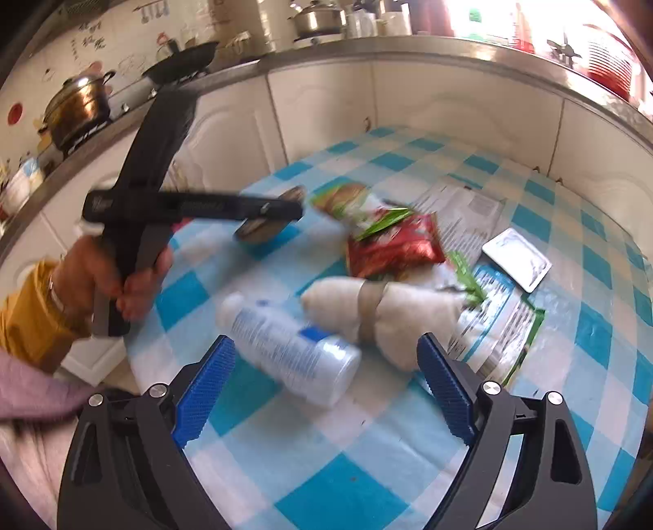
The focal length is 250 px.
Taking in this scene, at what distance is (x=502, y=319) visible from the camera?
0.459 feet

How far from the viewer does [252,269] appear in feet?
0.738

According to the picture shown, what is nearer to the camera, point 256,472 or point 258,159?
point 256,472

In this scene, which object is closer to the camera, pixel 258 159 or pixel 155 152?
pixel 155 152

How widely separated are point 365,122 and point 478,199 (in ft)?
1.413

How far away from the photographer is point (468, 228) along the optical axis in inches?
8.28

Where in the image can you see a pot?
(77, 109)

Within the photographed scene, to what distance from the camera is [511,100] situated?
10.67 inches

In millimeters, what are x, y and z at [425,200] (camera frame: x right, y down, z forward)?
(102, -73, 244)

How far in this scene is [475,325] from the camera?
0.458ft

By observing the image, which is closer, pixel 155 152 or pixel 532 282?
pixel 155 152

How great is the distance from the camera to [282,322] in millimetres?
139

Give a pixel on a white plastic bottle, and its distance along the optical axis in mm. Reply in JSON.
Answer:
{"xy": [294, 354], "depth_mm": 125}

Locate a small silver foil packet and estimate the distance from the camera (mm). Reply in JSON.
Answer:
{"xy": [516, 259], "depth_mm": 181}

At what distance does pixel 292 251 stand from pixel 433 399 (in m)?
0.172

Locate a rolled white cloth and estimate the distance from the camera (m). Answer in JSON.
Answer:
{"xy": [379, 309], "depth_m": 0.141}

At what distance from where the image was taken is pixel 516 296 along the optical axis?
153 millimetres

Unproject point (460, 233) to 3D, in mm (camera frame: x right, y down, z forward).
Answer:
(123, -33, 208)

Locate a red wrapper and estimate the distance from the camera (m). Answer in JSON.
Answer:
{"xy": [391, 248], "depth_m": 0.180}

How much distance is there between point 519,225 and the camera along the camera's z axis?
0.225 metres

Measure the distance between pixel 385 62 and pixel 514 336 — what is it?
54.5cm
